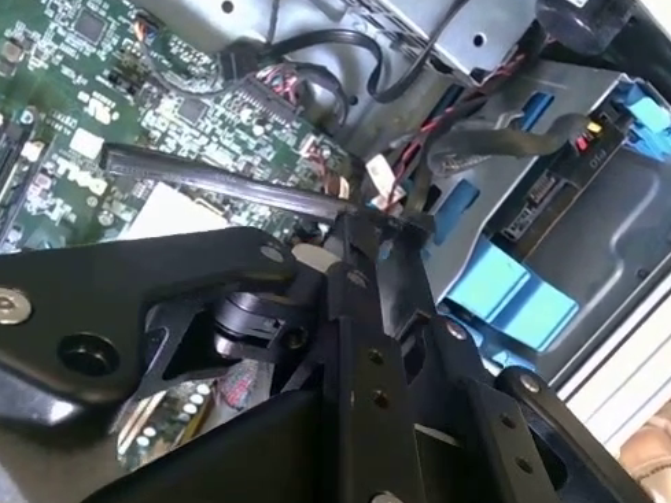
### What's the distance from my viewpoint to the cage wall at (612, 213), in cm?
24.9

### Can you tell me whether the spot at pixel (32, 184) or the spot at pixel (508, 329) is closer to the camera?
spot at pixel (508, 329)

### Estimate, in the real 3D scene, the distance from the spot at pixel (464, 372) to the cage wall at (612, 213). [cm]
17.9

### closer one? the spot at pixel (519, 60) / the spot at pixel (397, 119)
spot at pixel (519, 60)

